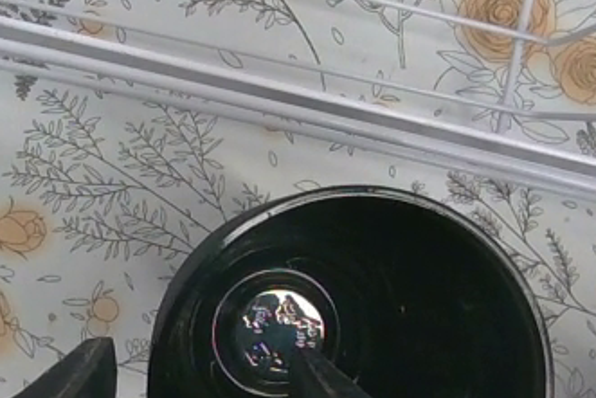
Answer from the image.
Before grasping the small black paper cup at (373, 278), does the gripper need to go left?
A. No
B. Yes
A
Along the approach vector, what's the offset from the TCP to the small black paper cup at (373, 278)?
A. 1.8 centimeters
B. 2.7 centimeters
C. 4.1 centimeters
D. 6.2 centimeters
C
